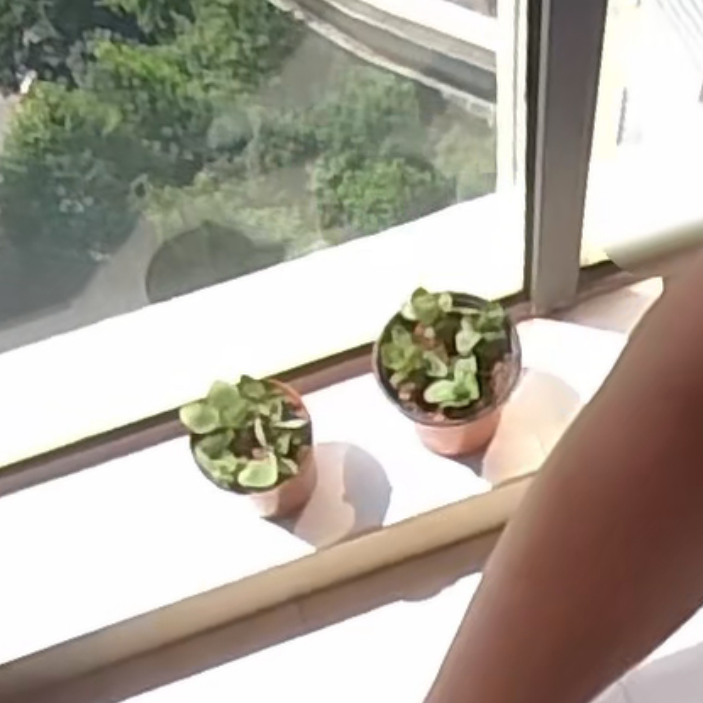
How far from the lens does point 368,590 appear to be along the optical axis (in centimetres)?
119.3

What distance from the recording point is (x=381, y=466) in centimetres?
115.9

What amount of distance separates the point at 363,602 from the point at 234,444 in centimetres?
26.2

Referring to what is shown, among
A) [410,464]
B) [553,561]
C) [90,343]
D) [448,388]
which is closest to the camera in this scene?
[553,561]

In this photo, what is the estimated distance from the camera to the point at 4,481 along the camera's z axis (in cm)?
117.6

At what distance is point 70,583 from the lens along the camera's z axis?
45.11 inches

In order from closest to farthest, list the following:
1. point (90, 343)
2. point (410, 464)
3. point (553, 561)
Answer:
point (553, 561) < point (410, 464) < point (90, 343)

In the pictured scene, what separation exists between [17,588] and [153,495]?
0.533ft

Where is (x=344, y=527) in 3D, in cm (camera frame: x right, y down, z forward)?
(-0.6, 18.2, 112.9)

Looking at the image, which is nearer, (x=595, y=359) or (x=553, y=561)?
(x=553, y=561)

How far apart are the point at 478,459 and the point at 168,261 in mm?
400

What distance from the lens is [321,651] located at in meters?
1.19

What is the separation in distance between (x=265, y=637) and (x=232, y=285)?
0.40m

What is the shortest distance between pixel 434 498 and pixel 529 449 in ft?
0.41

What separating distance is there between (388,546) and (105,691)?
344mm

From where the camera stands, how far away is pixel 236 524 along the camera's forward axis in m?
1.14

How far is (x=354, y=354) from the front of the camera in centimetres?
117.5

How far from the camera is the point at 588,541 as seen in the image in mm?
339

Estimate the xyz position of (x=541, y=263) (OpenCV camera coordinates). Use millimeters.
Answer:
(208, -97, 1191)

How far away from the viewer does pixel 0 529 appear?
46.11 inches

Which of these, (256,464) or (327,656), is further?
(327,656)

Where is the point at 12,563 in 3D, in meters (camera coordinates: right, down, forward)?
(-0.346, 0.218, 1.155)

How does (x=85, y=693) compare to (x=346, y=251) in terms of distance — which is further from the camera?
(x=346, y=251)
